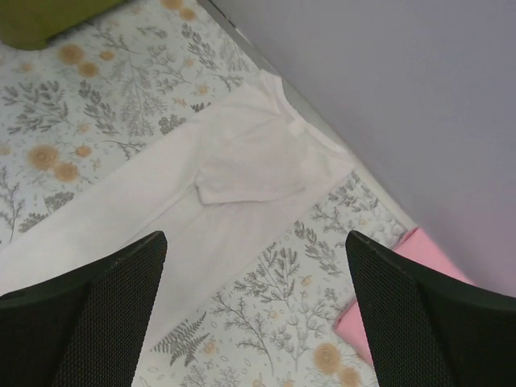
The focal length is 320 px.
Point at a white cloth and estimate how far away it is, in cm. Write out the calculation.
Location: (218, 152)
Opposite edges: (130, 160), (218, 287)
Apparent size = √((218 − 130)² + (287 − 160)²) = 155 px
Real size ≈ 22.7 cm
Depth = focal length × real size ÷ apparent size = 320 × 22.7 ÷ 155 = 46.9 cm
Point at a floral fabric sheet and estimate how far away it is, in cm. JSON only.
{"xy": [86, 101], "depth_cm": 48.8}
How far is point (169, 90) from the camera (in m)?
0.517
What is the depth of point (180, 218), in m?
0.460
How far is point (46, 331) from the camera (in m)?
0.066
